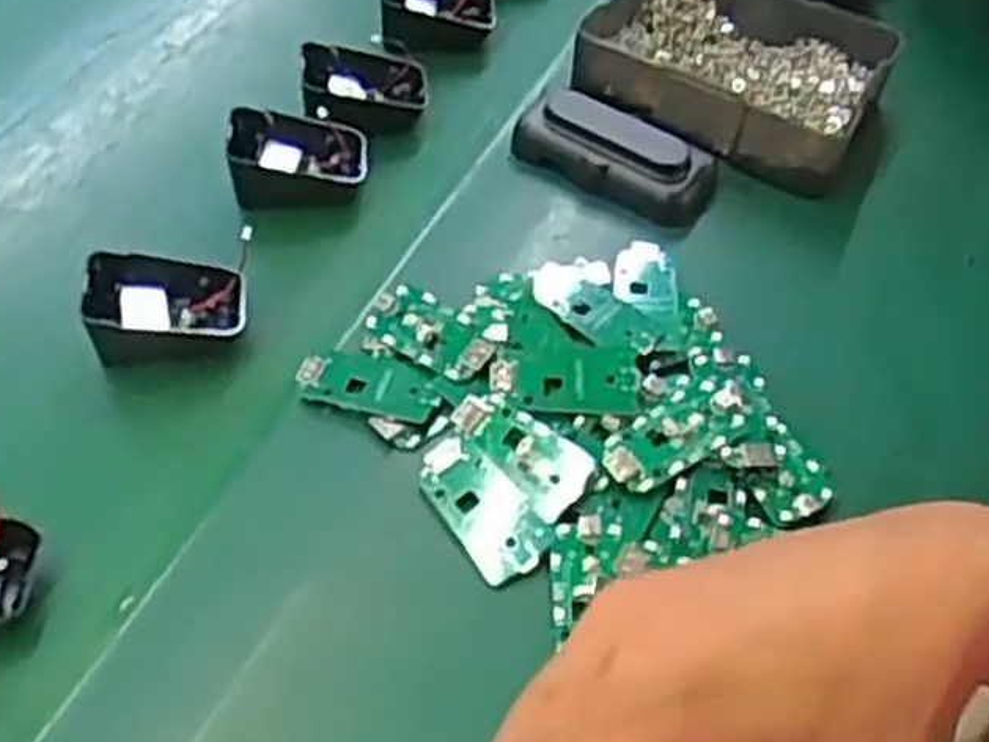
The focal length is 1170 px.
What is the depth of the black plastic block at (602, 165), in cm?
61.3
